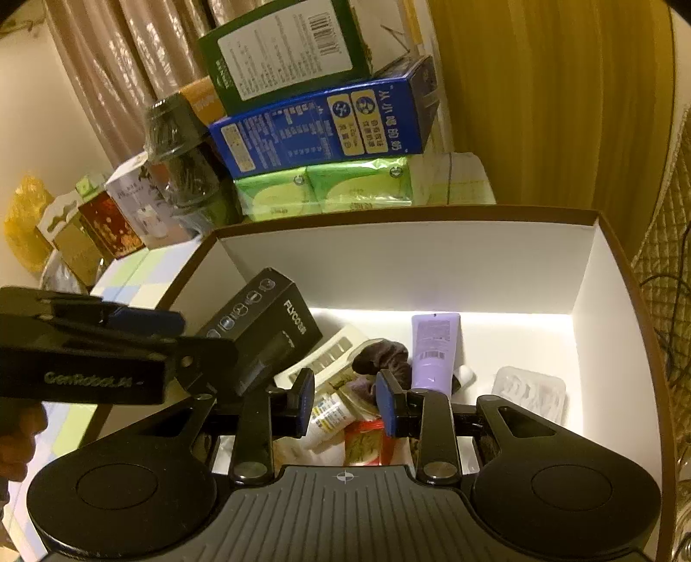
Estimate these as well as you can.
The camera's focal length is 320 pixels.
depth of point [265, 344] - 26.0 centimeters
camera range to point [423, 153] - 34.4 centimeters
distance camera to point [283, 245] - 28.0 centimeters
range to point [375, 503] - 4.9 centimeters
